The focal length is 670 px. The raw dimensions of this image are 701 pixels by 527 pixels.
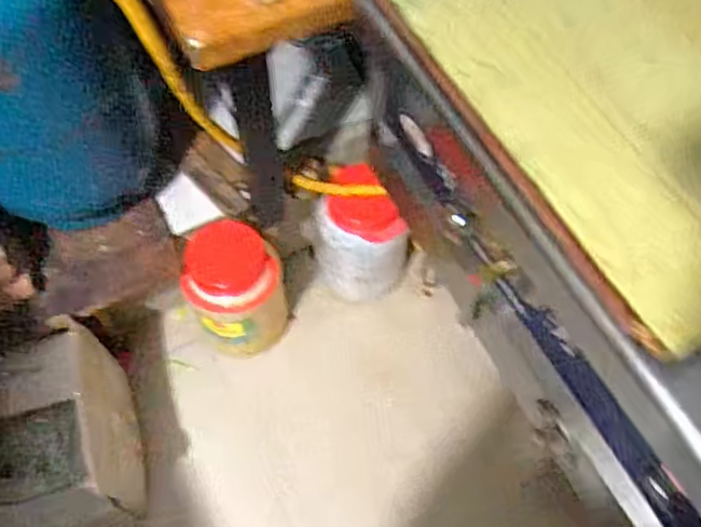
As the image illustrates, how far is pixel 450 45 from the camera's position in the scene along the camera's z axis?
0.534 m

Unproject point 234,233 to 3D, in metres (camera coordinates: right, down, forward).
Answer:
(-0.197, -0.050, 1.135)

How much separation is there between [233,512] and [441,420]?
41.1 centimetres

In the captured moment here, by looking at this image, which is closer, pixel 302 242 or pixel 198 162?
pixel 198 162

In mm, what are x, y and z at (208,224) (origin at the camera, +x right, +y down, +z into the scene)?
(-242, -67, 1139)

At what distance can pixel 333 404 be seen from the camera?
4.169 ft

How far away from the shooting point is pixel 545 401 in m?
0.758

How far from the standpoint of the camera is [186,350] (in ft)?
4.239

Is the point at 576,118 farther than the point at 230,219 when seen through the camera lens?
No

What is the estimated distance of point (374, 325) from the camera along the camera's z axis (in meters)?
1.315

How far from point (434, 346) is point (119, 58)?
0.740 meters

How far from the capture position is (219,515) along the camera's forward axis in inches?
46.94

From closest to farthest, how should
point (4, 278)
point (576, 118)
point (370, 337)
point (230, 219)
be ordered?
point (576, 118) → point (4, 278) → point (230, 219) → point (370, 337)

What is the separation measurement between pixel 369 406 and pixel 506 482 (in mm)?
280

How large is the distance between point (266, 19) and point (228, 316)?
539mm

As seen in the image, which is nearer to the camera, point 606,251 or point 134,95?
point 606,251

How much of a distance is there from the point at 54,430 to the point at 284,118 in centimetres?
65.2

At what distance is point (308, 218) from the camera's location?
1312 millimetres

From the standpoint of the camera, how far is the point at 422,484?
1212mm

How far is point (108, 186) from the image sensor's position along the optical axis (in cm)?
107.8

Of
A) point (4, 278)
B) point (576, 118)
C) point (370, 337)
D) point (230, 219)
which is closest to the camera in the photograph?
point (576, 118)

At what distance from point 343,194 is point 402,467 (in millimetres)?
509

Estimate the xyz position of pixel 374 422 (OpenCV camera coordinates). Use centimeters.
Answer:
(4.6, 29.9, 125.3)
